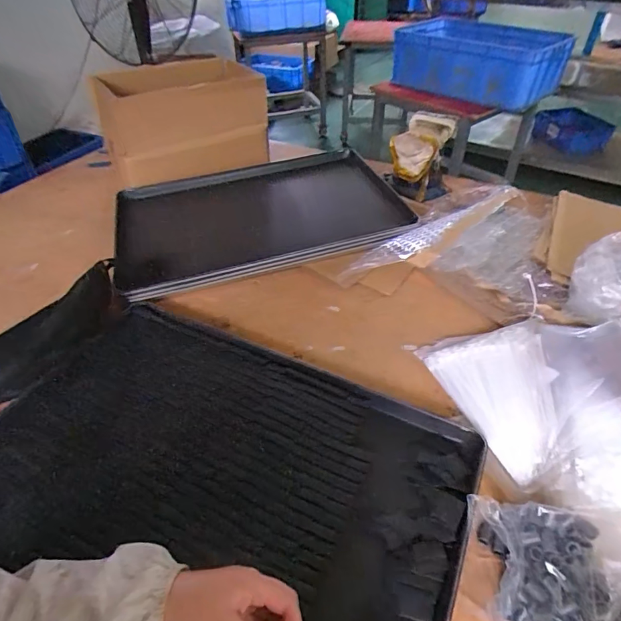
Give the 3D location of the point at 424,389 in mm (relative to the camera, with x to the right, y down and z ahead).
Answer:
(170, 117, 635)

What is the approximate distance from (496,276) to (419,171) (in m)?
0.346

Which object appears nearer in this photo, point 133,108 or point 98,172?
point 133,108

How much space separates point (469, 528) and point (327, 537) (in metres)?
0.158

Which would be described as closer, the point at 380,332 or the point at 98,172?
the point at 380,332

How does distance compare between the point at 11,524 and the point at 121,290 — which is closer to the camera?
the point at 11,524

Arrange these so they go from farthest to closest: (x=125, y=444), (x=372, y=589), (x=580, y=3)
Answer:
1. (x=580, y=3)
2. (x=125, y=444)
3. (x=372, y=589)

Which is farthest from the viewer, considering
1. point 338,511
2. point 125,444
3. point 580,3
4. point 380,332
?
point 580,3

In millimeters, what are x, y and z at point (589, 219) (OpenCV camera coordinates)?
(625, -205, 954)

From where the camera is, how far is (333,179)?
1071mm

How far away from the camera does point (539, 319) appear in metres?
0.698

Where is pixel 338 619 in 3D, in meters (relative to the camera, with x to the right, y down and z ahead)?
(0.028, 0.307, 0.423)

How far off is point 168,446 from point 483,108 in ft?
5.310

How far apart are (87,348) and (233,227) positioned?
0.583 meters

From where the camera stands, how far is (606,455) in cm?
50.4

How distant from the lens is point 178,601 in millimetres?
349

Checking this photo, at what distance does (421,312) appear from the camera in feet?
2.448

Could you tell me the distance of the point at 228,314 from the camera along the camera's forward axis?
2.494ft

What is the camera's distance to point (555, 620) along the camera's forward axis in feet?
1.348

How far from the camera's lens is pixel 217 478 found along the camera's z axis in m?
0.514

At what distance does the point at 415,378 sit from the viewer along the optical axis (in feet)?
2.124

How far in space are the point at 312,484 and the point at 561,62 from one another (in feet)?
5.429

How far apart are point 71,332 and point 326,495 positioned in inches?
18.04
